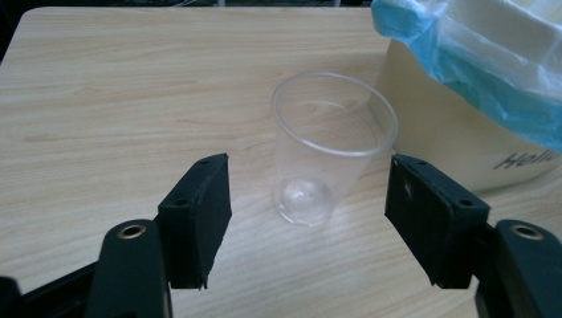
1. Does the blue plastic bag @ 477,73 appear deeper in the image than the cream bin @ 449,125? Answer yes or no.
No
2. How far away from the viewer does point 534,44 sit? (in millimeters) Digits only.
151
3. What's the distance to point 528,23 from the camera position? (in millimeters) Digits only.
153
